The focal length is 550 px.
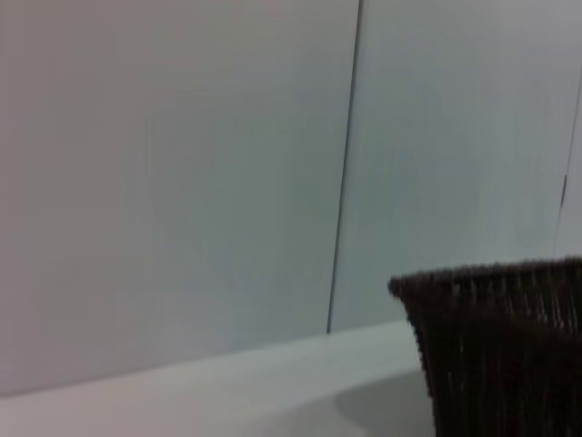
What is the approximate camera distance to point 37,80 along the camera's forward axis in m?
0.409

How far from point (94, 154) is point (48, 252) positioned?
0.085 m

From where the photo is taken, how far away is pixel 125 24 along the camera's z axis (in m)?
0.432

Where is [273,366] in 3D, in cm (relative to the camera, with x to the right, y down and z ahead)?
(-1.1, 14.3, 54.6)

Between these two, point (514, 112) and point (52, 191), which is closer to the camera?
point (52, 191)

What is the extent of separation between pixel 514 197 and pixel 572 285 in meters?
0.210

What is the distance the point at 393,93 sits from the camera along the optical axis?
1.918ft

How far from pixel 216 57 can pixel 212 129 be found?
0.061m

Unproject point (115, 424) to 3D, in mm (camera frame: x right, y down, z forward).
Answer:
(-129, 155, 426)

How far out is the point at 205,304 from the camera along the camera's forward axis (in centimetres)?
52.8

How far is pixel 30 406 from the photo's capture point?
440 millimetres

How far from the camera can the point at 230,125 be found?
0.500 metres

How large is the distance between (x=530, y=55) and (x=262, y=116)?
0.378m

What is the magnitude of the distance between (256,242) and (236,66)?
0.549 feet

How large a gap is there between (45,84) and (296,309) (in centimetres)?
32.7

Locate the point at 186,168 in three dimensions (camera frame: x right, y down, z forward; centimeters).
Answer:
(-8.6, -4.6, 48.7)

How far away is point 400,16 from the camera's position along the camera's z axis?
56.7cm

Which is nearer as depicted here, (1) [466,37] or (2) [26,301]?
(2) [26,301]

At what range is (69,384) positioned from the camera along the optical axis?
1.555 ft

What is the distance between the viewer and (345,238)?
0.600 meters
